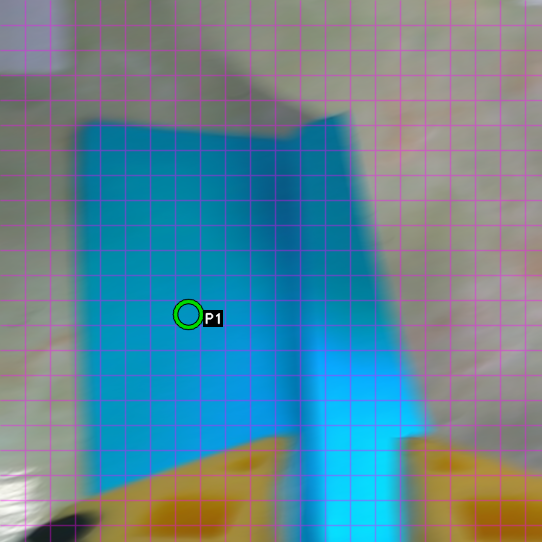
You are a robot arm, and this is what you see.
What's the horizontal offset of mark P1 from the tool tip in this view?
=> Left: 4.6 centimetres.
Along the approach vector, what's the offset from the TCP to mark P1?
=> 5.9 centimetres.
